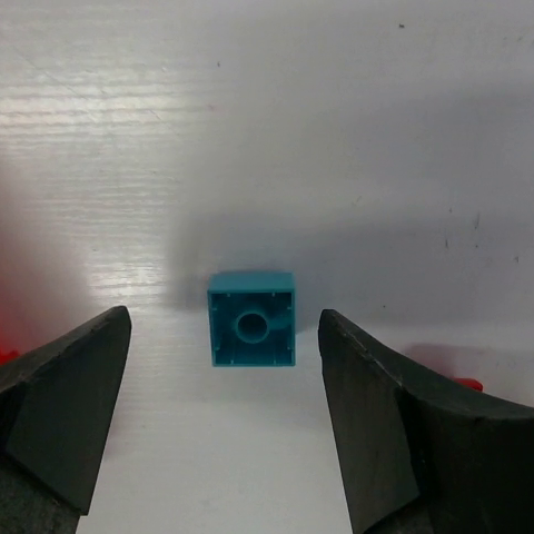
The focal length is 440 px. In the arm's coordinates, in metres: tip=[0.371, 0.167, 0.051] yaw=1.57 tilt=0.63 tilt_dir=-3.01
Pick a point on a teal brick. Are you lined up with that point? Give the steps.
Teal brick: pixel (251, 319)
Going straight down, the gripper lands at: (228, 302)
Error right in the picture ~ 0.009 m
Error up in the picture ~ -0.007 m
Picture right, in the arm's axes = (cos(yaw), sin(yaw)) = (cos(1.57), sin(1.57)) = (0.001, 1.000)
Picture up, in the arm's axes = (-sin(yaw), cos(yaw)) = (-1.000, 0.001)
Move = error right * picture right + error up * picture up = 0.009 * (0.001, 1.000) + (-0.007) * (-1.000, 0.001) = (0.007, 0.009) m
New position = tip + move = (0.371, 0.167) + (0.007, 0.009) = (0.378, 0.176) m
Length of the move = sqrt(0.007**2 + 0.009**2) = 0.011 m
Lined up (within 0.02 m)? 0.011 < 0.02, so yes
